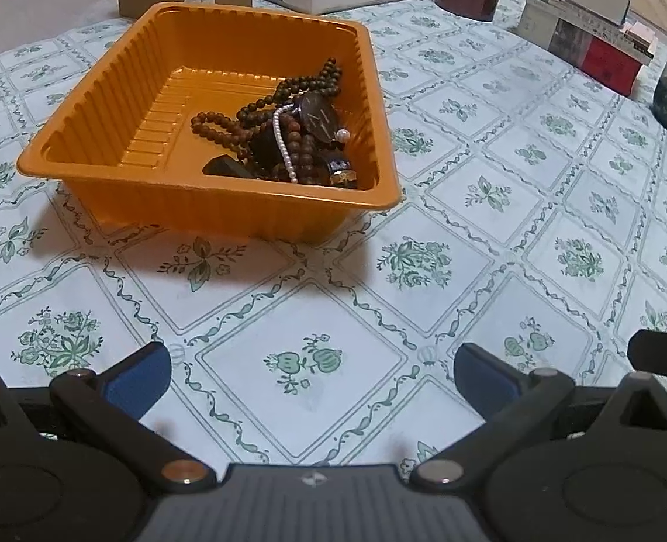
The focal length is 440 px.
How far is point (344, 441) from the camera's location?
7.60 inches

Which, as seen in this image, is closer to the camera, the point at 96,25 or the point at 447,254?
the point at 447,254

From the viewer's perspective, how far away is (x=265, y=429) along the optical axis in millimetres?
190

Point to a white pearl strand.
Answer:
(282,145)

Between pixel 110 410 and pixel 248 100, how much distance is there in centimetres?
33.7

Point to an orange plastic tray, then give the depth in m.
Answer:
[103, 116], 0.256 m

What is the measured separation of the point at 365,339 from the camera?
23.0cm

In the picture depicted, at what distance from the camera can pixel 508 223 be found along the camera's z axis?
0.992 feet

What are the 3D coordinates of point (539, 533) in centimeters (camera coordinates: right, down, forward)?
(2.7, 3.5, 4.5)

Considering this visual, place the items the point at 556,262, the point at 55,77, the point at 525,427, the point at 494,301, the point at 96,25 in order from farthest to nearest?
the point at 96,25, the point at 55,77, the point at 556,262, the point at 494,301, the point at 525,427

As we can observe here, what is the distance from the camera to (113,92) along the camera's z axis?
0.880 ft

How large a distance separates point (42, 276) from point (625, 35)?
2.448 feet

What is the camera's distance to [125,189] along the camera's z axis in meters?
0.217

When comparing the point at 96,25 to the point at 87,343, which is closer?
the point at 87,343

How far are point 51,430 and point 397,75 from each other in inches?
17.62

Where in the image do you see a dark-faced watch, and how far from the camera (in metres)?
[319, 119], 0.279 metres

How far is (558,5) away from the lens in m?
0.517

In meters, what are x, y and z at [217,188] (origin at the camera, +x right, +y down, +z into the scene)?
(-0.055, -0.039, 0.201)

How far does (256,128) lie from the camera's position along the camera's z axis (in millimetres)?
308

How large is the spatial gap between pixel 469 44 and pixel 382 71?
199 mm
